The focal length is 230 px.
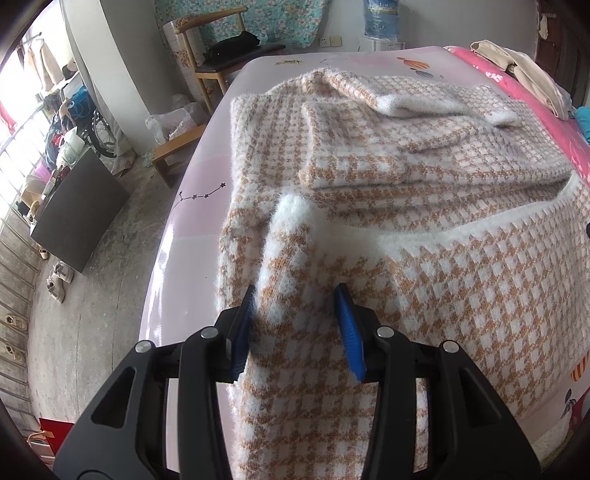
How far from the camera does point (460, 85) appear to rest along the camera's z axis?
0.282 meters

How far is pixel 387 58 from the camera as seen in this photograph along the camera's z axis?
0.380 meters

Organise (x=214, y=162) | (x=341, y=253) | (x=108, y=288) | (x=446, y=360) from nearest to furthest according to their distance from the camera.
(x=446, y=360), (x=341, y=253), (x=214, y=162), (x=108, y=288)

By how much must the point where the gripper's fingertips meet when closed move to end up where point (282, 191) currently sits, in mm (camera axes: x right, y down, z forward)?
(-9, -64, 18)

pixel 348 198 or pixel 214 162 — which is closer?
pixel 348 198

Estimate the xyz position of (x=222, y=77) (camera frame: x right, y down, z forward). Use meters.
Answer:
(-0.326, -0.696, 0.784)

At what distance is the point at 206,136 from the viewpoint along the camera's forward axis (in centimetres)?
26.9

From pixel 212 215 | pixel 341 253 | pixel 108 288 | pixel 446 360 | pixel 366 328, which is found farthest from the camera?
pixel 108 288

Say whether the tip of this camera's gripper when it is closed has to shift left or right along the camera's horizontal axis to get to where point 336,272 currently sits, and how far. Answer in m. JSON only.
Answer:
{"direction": "right", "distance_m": 0.022}

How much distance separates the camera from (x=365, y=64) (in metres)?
0.357

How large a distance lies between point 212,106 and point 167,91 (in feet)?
1.307

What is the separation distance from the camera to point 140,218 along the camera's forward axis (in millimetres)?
907

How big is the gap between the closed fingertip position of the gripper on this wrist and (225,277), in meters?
0.044

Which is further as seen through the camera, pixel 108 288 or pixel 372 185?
pixel 108 288

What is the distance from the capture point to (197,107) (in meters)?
1.195

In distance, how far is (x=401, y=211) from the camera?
14.8 cm

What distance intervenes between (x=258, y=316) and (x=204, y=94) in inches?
54.62

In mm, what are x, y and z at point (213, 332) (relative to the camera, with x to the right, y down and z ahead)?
(-31, 37, 76)

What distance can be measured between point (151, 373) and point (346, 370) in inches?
3.60

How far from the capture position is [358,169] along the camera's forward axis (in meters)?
0.136

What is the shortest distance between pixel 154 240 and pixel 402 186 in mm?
950

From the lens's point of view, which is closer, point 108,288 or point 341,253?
point 341,253

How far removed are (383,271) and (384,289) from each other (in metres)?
0.010

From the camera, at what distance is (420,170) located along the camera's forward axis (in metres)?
0.132

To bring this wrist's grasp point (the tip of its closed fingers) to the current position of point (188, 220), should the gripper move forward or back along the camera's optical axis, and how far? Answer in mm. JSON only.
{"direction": "forward", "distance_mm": 56}

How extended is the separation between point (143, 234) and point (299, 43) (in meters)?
1.550

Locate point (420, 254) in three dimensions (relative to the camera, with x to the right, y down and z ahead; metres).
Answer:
(0.068, 0.010, 0.111)
